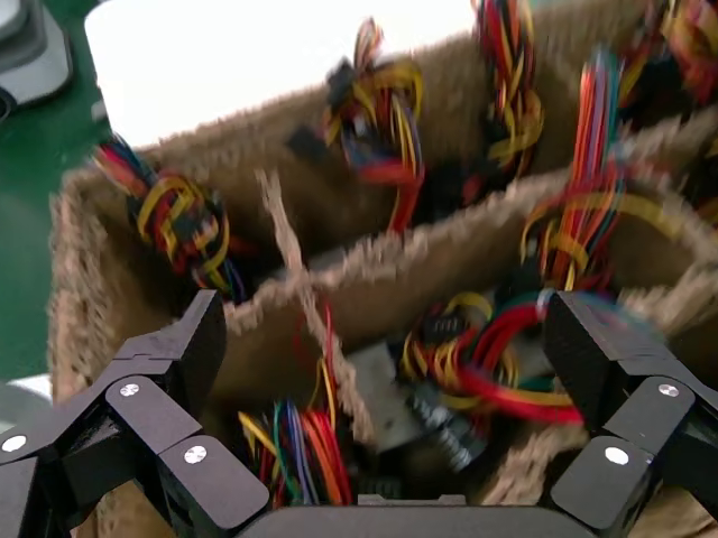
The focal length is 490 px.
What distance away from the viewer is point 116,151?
0.245 meters

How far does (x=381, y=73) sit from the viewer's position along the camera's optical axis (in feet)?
0.849

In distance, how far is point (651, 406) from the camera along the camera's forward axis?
9.3 centimetres

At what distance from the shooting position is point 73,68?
1.820 metres

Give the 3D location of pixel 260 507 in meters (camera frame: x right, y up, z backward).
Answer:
(-0.014, -0.035, -0.070)

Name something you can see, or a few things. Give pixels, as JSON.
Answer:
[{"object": "power supply", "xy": [373, 392]}]

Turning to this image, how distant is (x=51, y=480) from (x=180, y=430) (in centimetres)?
2.4

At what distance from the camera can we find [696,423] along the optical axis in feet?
0.314

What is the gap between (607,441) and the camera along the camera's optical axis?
3.22 inches

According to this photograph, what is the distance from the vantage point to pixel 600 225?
0.229m

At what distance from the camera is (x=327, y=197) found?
305 mm

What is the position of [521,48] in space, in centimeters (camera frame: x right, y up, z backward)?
(8.8, 12.0, -26.7)

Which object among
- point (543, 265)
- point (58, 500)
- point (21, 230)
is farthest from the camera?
point (21, 230)

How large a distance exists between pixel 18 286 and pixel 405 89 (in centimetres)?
153.0

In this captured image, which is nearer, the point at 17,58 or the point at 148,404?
the point at 148,404

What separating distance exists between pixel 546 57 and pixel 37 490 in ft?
0.993

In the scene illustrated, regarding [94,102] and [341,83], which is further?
[94,102]
